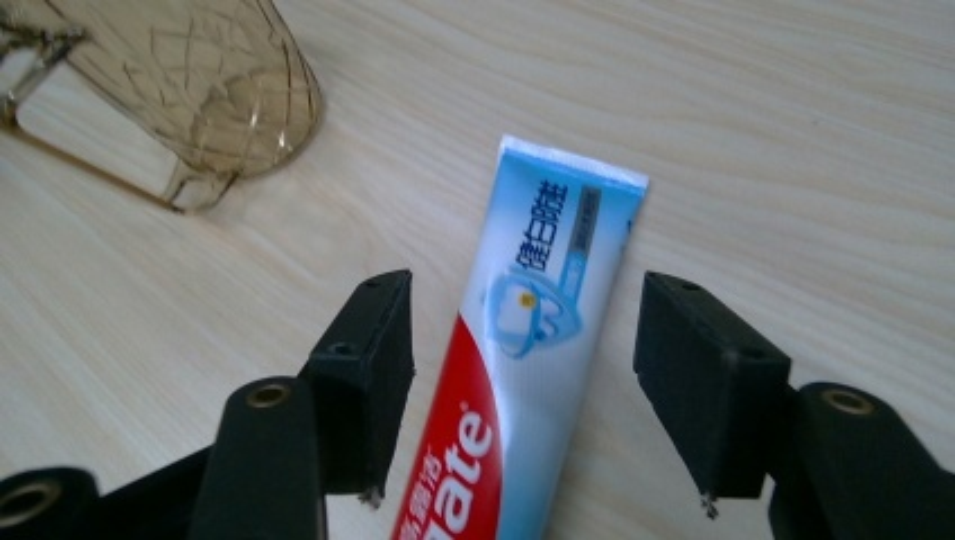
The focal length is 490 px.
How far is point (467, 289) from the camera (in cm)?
16.4
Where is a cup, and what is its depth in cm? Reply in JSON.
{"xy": [194, 61], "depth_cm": 16.9}
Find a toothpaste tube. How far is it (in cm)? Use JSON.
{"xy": [566, 199], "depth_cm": 17.9}
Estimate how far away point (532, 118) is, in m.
0.213
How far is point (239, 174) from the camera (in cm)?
21.9
